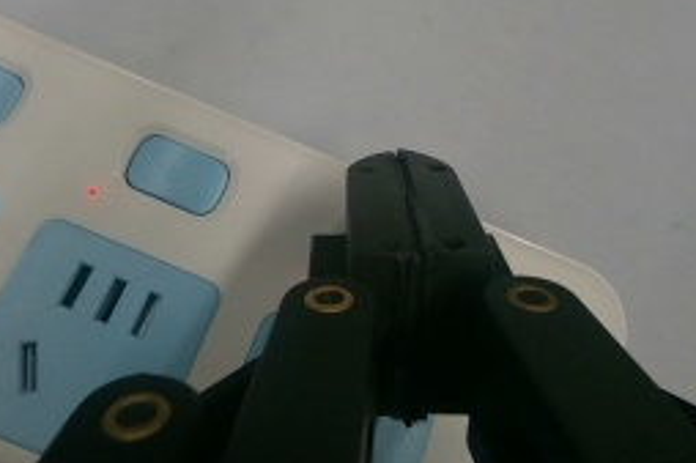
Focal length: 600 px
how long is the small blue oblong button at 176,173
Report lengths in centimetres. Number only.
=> 1.7
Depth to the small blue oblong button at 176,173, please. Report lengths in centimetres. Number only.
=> 11.2
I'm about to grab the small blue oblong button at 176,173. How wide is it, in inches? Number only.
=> 0.4
